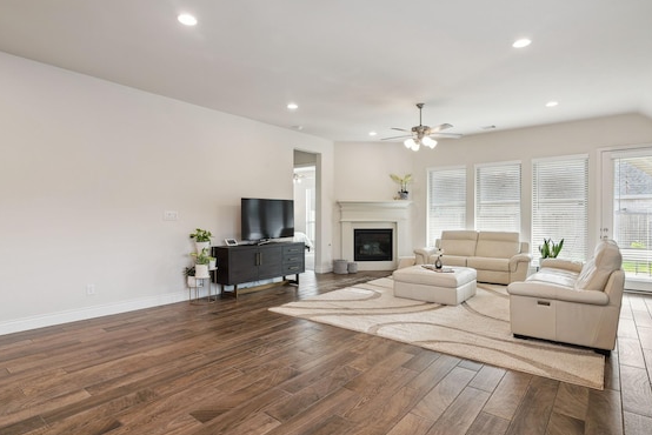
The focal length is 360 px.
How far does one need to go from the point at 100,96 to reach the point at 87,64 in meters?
0.55

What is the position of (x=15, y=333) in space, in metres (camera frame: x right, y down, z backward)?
(-3.29, 1.23, -3.85)

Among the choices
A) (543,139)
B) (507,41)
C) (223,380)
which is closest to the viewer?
(223,380)

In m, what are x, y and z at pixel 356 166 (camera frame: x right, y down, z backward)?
(0.71, -1.21, -8.38)

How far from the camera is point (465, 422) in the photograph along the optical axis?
2.25m

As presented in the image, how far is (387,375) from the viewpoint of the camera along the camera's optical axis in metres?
2.90

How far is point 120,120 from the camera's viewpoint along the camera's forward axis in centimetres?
467

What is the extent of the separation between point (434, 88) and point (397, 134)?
2821mm

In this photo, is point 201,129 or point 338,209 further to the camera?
point 338,209

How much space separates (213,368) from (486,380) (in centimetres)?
219

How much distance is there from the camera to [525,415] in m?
2.33

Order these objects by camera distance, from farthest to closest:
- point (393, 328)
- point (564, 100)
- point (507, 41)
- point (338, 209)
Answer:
point (338, 209), point (564, 100), point (393, 328), point (507, 41)

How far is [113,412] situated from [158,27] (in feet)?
10.2

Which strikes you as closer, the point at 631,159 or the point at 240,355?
the point at 240,355

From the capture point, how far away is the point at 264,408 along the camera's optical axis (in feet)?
7.88

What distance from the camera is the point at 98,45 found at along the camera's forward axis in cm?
353

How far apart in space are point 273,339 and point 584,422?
2.59 metres

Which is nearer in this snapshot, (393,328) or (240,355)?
(240,355)

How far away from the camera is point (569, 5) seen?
9.16 feet

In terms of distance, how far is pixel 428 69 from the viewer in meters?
4.09

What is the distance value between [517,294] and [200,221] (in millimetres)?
4405

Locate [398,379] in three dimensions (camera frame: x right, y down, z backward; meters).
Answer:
(0.56, 1.26, -2.84)

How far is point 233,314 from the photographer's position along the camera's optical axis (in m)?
4.66
